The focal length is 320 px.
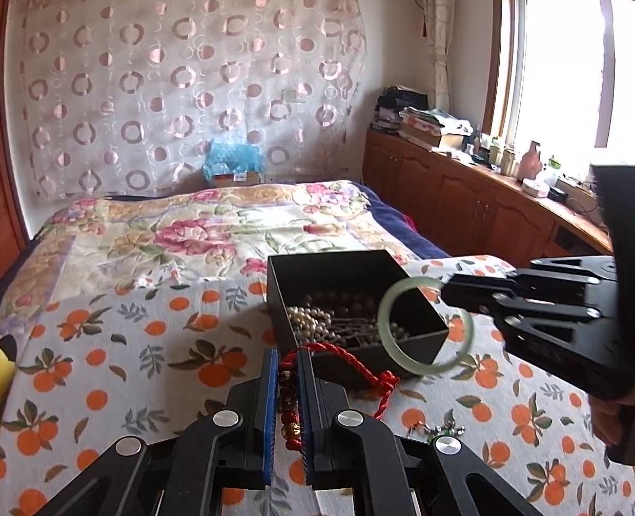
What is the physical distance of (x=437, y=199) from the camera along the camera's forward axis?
1.699m

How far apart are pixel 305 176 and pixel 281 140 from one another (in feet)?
1.003

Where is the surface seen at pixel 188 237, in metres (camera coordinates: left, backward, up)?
(0.432, -0.998, 0.073)

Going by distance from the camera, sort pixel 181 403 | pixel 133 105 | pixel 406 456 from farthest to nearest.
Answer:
pixel 133 105, pixel 181 403, pixel 406 456

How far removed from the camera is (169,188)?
1.860 m

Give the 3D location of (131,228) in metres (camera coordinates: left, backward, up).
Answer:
(0.683, -1.019, 0.118)

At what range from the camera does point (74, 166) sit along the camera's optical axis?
1.490 m

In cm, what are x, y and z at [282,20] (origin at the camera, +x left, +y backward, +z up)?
(17.4, -157.3, 150.9)

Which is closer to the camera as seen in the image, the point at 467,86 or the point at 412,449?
the point at 412,449

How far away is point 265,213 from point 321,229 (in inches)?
9.61

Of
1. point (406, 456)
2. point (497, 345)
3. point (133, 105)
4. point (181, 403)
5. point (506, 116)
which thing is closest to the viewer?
point (406, 456)

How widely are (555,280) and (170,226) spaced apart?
3.729 ft

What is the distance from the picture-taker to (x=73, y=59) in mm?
1153

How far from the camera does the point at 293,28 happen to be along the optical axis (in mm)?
1621

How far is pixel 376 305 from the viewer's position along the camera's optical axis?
1.067ft

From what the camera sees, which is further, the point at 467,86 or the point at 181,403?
the point at 467,86

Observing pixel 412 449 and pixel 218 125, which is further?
pixel 218 125

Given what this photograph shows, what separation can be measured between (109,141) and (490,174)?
2144 mm

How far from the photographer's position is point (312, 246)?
1.020 meters

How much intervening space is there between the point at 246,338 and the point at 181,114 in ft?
6.084

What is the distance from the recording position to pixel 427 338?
228mm

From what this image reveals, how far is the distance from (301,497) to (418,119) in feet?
6.320

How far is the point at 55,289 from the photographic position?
23.86 inches
